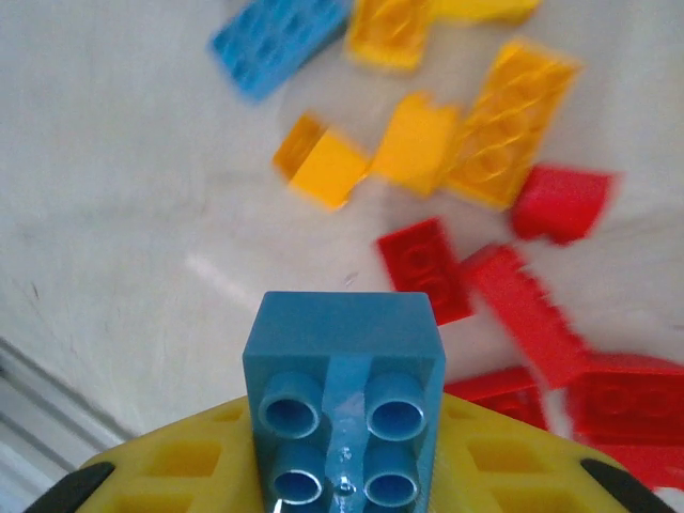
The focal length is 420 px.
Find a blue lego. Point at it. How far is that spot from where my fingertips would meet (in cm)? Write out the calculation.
Where the fingertips would meet: pixel (343, 416), depth ≈ 9.3 cm
Blue lego: pixel (345, 366), depth ≈ 6.8 cm
Forward = object depth - fingertip depth = 6.8 - 9.3 = -2.5 cm
Right of the fingertips ≈ 0.0 cm
Down from the fingertips ≈ -1.8 cm
Distance = sqrt(forward^2 + right^2 + down^2) = sqrt((-2.5)^2 + 0.0^2 + (-1.8)^2) = 3.1 cm
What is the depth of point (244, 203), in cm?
22.7
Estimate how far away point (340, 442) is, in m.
0.072
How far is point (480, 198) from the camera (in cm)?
18.3
